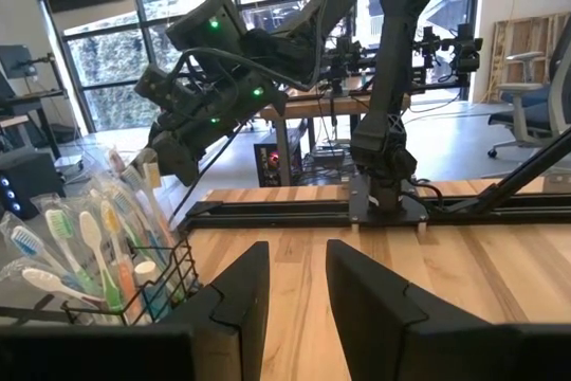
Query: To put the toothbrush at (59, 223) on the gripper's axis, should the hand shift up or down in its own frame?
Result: down
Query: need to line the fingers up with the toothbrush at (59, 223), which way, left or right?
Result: left
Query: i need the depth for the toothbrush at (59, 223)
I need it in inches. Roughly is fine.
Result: 13
